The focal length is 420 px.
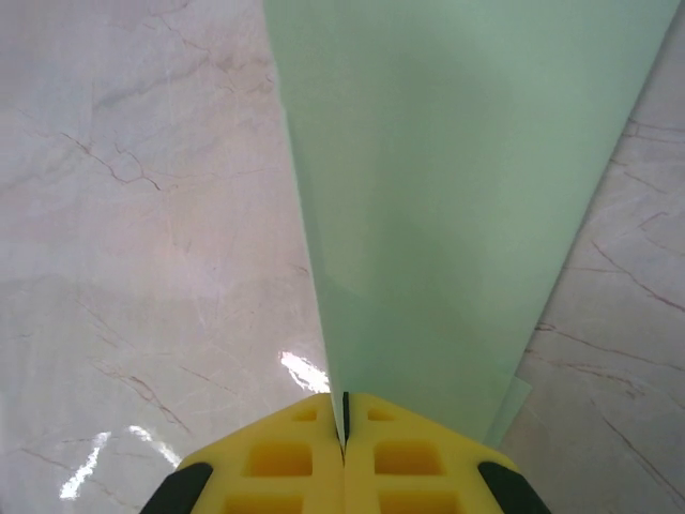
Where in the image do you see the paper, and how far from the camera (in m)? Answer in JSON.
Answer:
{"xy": [471, 192], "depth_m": 0.093}

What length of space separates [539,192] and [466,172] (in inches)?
0.63

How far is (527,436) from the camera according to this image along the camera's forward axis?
8.4 cm

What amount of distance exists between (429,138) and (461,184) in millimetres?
14

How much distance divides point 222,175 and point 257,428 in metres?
0.09

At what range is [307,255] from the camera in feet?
0.38

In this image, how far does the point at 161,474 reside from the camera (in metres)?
0.13

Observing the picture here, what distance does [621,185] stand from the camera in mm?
81

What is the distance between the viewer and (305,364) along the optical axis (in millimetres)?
111

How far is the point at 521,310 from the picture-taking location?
0.09m

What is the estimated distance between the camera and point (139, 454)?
0.455 ft

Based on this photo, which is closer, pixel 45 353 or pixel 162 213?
pixel 162 213

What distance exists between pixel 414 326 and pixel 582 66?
0.06 metres

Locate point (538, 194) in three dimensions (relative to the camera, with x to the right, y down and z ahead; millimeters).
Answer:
(42, -13, 87)

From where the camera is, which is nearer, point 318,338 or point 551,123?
point 551,123

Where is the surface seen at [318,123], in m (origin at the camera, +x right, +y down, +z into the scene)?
(-0.005, -0.038, 0.117)

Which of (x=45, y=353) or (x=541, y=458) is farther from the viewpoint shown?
(x=45, y=353)

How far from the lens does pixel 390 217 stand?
0.334 ft
